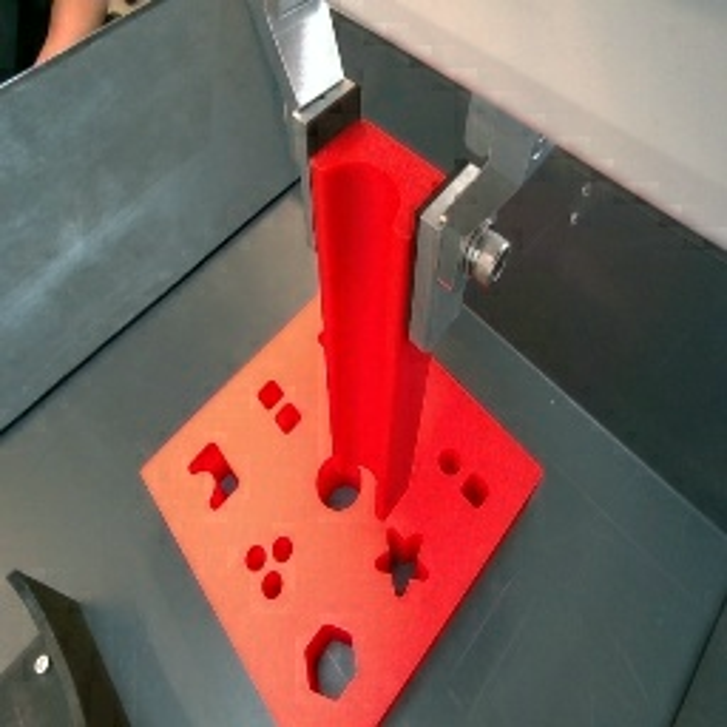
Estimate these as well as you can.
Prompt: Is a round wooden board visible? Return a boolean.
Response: False

Prompt: If I'm looking through this camera, how far away is the spot at pixel (339, 203)? Give it in m. Number only.
Response: 0.13

